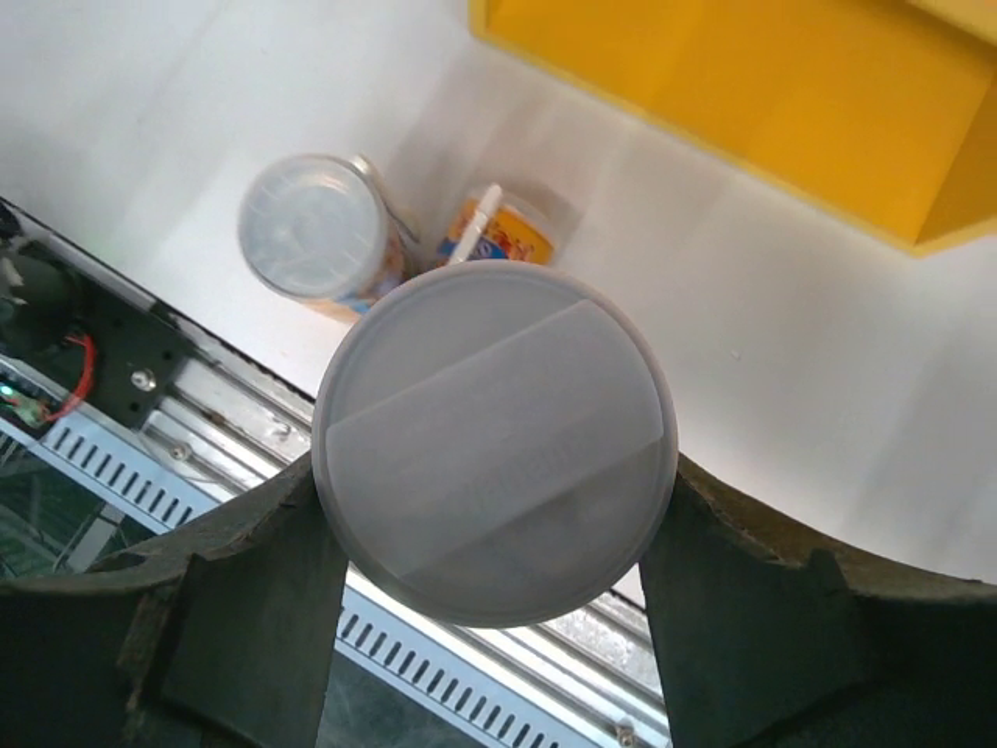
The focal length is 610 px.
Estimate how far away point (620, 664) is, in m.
0.405
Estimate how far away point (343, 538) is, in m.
0.109
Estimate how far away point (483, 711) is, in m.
0.401
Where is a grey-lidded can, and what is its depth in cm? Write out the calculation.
Position in the image: (323, 240)
Endpoints: (259, 277), (383, 196)
Span in pixels = sqrt((383 - 259)^2 + (277 - 196)^2) = 148 px
Physical span ≈ 6.6 cm
Depth = focal length * physical span / span in pixels = 610 * 6.6 / 148 = 27.2 cm
